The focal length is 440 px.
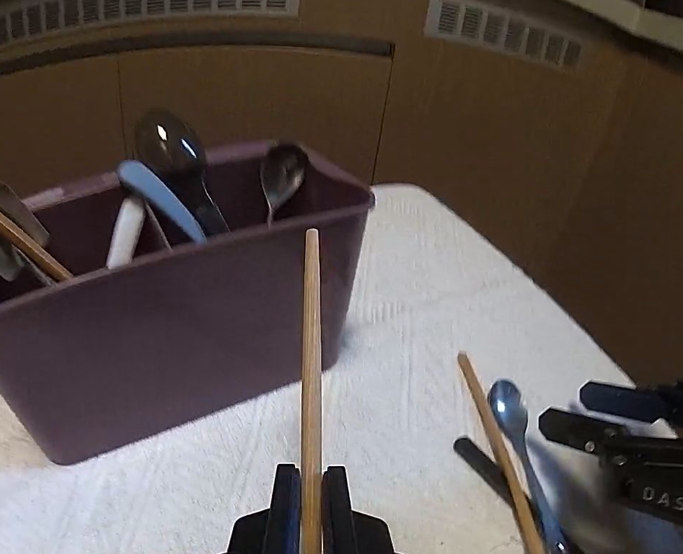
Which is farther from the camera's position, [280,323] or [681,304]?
[681,304]

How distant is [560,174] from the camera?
79.8 centimetres

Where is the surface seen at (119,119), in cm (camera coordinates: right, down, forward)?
(-38.7, -30.3, 69.8)

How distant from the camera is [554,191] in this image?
32.33 inches

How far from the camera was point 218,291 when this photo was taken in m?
0.179

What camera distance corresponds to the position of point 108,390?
0.170 metres

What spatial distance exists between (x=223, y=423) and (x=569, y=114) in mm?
807

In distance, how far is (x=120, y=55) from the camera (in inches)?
24.69

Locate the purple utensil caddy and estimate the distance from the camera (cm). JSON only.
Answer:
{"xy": [172, 335], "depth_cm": 17.7}

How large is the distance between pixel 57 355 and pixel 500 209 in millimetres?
839

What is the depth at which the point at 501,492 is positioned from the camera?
19.9 cm

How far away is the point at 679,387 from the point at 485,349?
133 millimetres

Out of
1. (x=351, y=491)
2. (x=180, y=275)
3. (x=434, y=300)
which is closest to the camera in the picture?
(x=180, y=275)

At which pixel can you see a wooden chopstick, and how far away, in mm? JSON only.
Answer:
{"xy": [313, 343], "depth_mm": 147}

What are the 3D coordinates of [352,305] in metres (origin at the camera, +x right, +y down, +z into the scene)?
(0.007, 0.019, 0.298)

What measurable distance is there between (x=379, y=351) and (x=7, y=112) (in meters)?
0.854

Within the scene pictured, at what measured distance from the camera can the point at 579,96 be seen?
2.287 feet

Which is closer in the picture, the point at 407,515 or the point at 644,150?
the point at 407,515

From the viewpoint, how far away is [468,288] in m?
0.335
